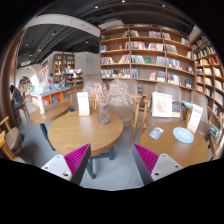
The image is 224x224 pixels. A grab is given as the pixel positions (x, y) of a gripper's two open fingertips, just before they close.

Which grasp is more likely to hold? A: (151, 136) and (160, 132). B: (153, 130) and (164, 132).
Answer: B

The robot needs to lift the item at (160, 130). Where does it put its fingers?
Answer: [[147, 134], [159, 138]]

